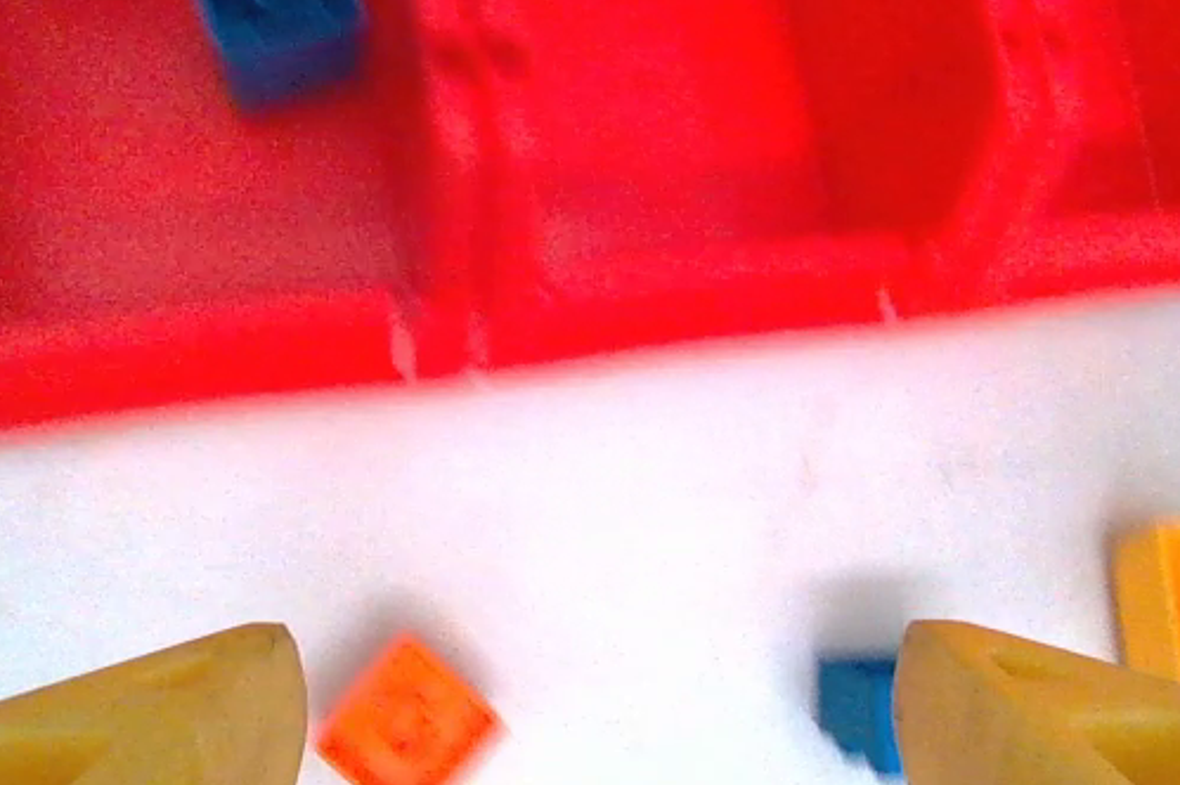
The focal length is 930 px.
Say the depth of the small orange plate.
21.3 cm
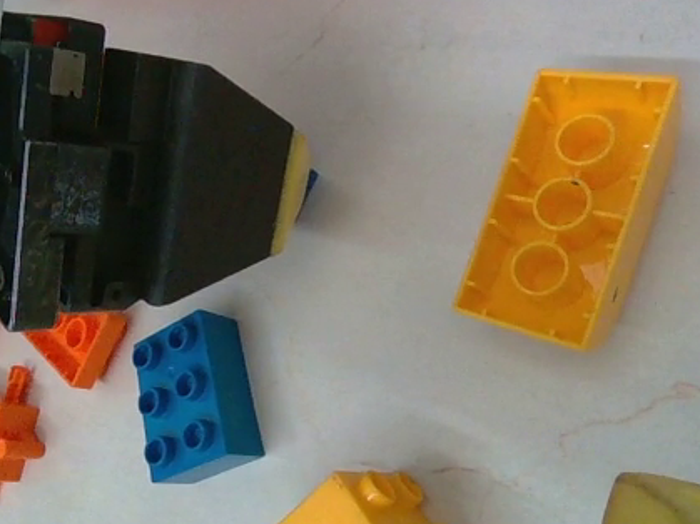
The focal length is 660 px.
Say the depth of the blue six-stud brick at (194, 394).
20.0 cm
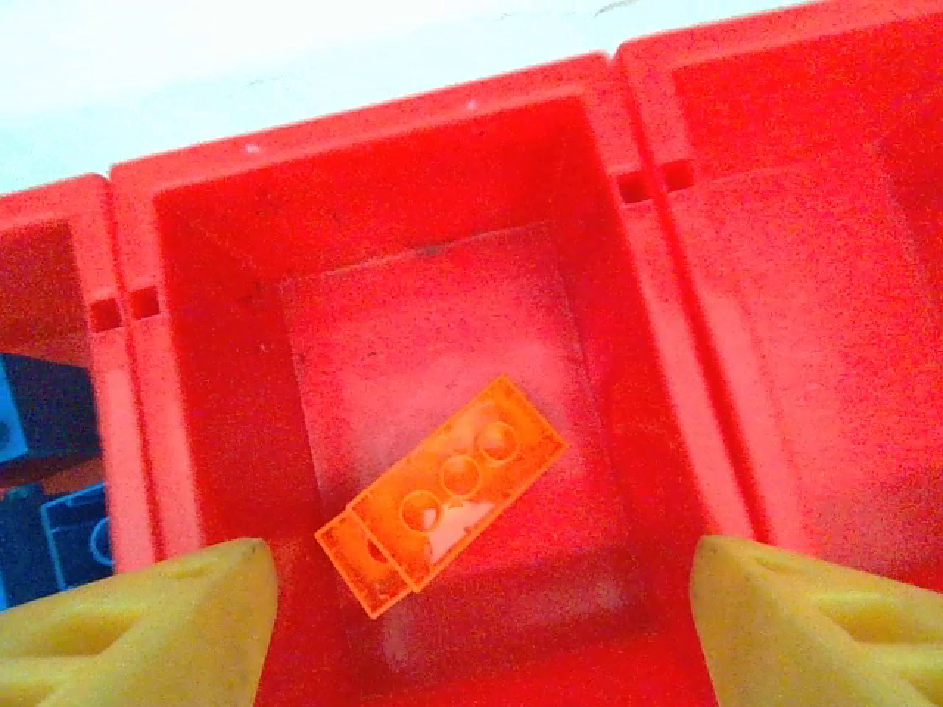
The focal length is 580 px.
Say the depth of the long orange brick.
17.3 cm
